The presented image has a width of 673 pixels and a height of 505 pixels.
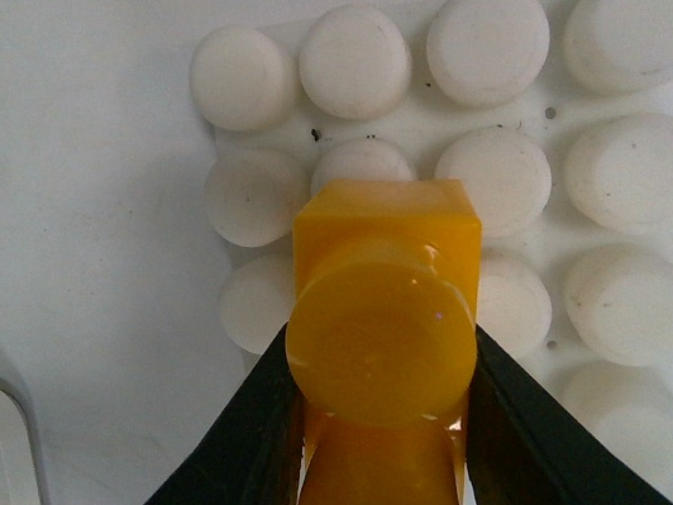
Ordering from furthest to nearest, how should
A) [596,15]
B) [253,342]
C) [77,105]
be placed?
[77,105], [253,342], [596,15]

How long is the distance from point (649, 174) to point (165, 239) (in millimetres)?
142

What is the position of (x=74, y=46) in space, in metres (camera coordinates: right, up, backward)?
(-0.088, 0.069, -0.166)

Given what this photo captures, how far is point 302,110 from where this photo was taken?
134 mm

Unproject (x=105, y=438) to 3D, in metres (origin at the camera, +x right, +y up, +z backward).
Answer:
(-0.092, -0.074, -0.200)

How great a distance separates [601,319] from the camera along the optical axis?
117 mm

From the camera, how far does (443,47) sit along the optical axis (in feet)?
0.375

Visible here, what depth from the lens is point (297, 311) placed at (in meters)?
0.072

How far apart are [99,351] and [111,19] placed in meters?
0.118

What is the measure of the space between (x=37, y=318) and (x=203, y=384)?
2.93 inches

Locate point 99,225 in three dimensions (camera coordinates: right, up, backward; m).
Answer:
(-0.085, 0.009, -0.178)

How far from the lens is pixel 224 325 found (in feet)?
0.476

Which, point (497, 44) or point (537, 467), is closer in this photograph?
point (537, 467)

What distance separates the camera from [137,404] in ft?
0.628

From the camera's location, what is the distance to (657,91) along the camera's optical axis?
0.121 metres

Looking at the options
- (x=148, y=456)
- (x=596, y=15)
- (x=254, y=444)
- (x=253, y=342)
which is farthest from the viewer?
(x=148, y=456)

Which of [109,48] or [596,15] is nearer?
[596,15]

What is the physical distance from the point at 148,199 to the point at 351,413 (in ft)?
0.410

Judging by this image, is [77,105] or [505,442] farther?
[77,105]

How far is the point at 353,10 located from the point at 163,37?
71 mm

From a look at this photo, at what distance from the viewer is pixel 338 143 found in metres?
0.135

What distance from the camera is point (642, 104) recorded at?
0.399 ft

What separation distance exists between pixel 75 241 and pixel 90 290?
19 mm
